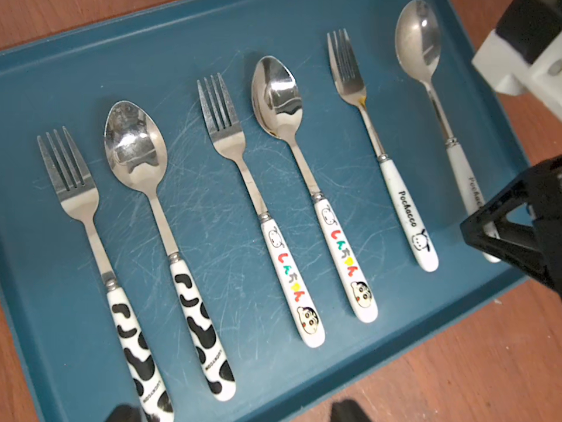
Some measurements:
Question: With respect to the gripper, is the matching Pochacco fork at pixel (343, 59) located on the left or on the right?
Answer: Right

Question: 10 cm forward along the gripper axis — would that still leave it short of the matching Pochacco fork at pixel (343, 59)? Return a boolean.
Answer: True

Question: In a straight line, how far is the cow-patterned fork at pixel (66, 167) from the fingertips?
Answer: Around 20.0 cm

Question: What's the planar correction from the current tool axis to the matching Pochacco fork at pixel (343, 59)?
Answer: Right: 7.7 cm; up: 3.2 cm

